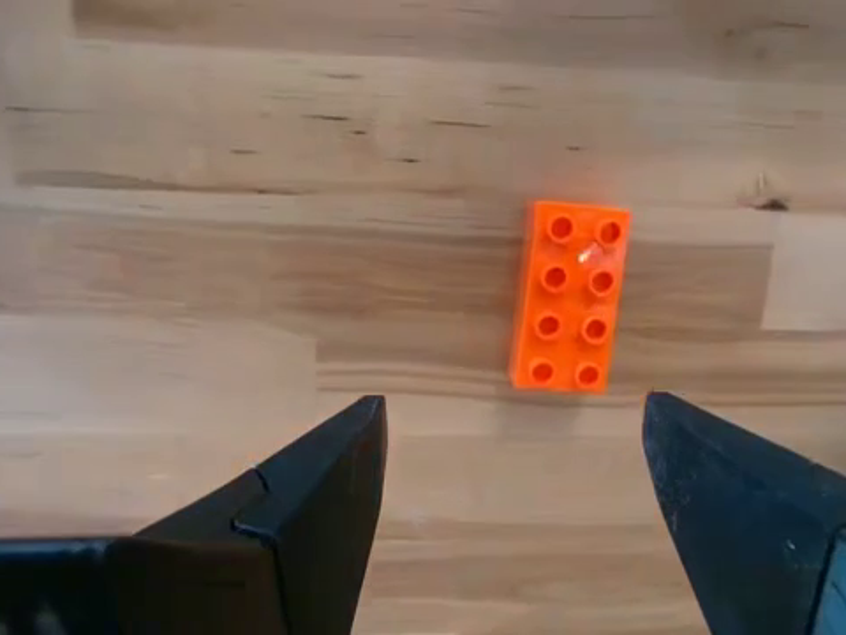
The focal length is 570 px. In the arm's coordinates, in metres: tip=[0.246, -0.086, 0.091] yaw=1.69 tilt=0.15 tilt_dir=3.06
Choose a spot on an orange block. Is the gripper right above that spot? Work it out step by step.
Orange block: pixel (571, 279)
Spot straight below the gripper: (487, 310)
Error right in the picture ≈ 0.026 m
Error up in the picture ≈ 0.015 m
Picture right, in the arm's axes = (cos(yaw), sin(yaw)) = (cos(1.69), sin(1.69)) = (-0.119, 0.993)
Picture up, in the arm's axes = (-sin(yaw), cos(yaw)) = (-0.993, -0.119)
Move = error right * picture right + error up * picture up = 0.026 * (-0.119, 0.993) + 0.015 * (-0.993, -0.119) = (-0.018, 0.024) m
New position = tip + move = (0.246, -0.086) + (-0.018, 0.024) = (0.228, -0.062) m
Length of the move = sqrt((-0.018)^2 + 0.024^2) = 0.030 m
Lined up (within 0.02 m)? 0.030 >= 0.02, so no
